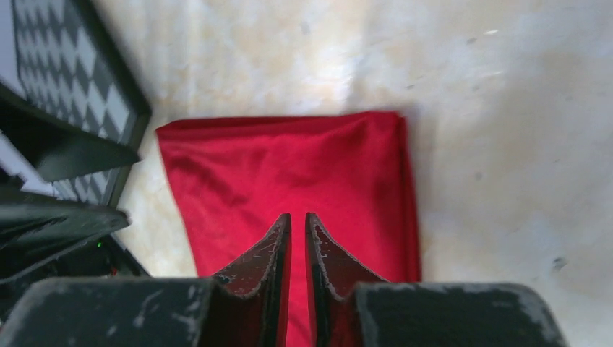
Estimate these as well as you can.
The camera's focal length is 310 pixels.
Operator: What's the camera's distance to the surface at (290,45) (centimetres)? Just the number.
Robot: 17.5
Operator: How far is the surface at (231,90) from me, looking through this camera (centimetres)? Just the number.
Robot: 21.8
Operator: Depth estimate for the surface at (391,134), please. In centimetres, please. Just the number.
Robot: 14.8
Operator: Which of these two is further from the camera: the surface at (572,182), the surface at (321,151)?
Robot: surface at (321,151)
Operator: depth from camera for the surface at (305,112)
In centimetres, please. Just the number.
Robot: 18.2
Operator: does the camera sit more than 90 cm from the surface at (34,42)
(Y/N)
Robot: N
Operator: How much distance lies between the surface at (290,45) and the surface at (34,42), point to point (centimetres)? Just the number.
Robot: 44.0
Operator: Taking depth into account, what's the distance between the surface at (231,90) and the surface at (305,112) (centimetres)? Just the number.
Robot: 6.7
